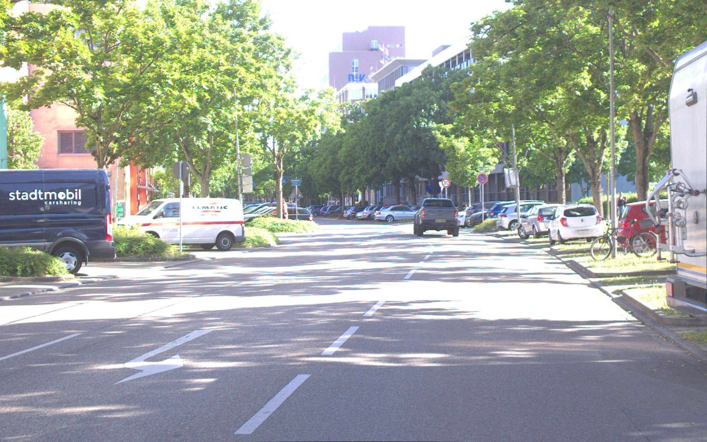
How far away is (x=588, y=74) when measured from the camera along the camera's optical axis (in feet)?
121

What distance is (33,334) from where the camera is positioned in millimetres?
16153

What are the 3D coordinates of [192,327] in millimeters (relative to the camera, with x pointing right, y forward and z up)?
(-2095, 16614, -1452)

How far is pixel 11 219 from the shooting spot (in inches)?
1128

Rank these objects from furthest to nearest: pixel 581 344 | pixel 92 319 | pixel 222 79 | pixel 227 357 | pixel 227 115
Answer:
1. pixel 227 115
2. pixel 222 79
3. pixel 92 319
4. pixel 581 344
5. pixel 227 357

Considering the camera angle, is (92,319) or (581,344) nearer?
(581,344)

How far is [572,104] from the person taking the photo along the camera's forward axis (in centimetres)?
4303

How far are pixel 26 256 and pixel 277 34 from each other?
86.9 feet

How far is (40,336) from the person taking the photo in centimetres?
1601

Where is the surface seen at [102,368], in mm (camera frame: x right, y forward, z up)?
(-2428, 12341, -1477)

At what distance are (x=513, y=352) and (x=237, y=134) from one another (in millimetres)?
40358

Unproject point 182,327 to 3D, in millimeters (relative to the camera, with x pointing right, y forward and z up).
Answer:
(-2222, 16653, -1454)

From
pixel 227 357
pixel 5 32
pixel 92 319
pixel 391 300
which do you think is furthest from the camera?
pixel 5 32

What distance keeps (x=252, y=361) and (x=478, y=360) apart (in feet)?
7.32

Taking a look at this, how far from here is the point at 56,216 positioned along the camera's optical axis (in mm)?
28932

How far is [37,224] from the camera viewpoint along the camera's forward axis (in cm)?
2881

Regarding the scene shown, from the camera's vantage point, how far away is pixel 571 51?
1577 inches

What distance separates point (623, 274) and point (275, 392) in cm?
1656

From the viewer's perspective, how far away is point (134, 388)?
10.7 metres

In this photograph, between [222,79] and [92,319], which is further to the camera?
[222,79]

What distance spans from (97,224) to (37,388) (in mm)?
18502

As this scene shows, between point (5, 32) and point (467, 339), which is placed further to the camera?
point (5, 32)

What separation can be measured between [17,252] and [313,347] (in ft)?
50.6
